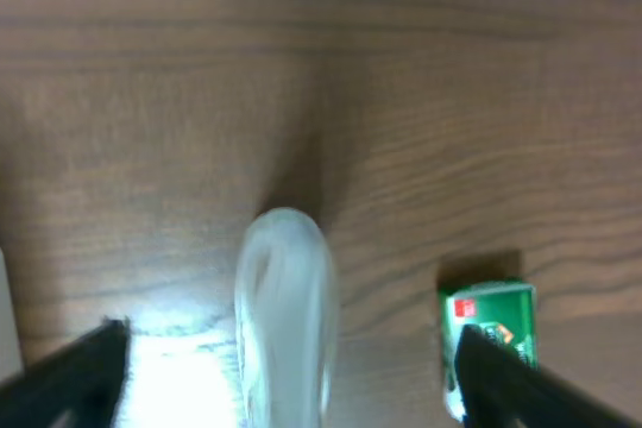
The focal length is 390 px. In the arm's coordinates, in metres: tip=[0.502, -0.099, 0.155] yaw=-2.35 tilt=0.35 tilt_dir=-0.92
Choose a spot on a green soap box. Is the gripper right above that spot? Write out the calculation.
Green soap box: pixel (490, 304)
Where the gripper would land: (278, 244)
Offset right in the image ≈ 0.131 m
Offset up in the image ≈ -0.034 m
Image right, in the arm's axes = (cos(yaw), sin(yaw)) = (cos(-2.35), sin(-2.35)) = (-0.703, -0.711)
Image up, in the arm's axes = (-sin(yaw), cos(yaw)) = (0.711, -0.703)
Move = offset right × image right + offset up × image up = 0.131 × (-0.703, -0.711) + (-0.034) × (0.711, -0.703) = (-0.116, -0.069) m
New position = tip + move = (0.502, -0.099) + (-0.116, -0.069) = (0.386, -0.168) m
Distance to move = √((-0.116)² + (-0.069)²) = 0.135 m
Lined up (within 0.02 m)? 0.135 ≥ 0.02, so no
